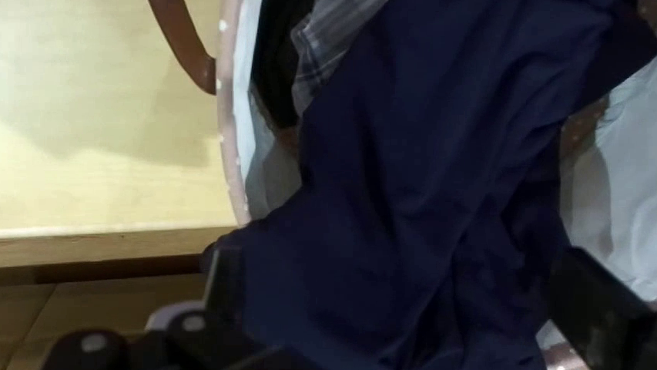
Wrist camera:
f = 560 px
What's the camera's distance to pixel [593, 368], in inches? 5.4in.
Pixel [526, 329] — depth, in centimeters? 36.6cm.
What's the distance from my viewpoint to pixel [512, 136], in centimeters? 43.0cm.
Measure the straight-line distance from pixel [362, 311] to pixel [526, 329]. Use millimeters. 119mm.
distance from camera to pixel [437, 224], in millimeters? 371mm.
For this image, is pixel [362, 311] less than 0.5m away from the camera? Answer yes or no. Yes.
